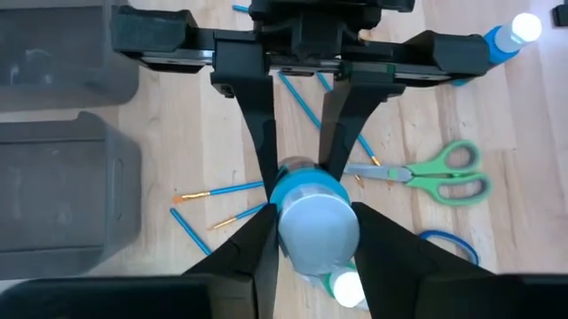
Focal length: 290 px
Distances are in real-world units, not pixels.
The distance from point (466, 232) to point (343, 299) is 19.9 centimeters.
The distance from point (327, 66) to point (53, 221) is 33.7 centimeters.
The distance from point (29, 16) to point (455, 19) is 51.2 centimeters.
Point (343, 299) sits 22.0 centimeters from the camera.
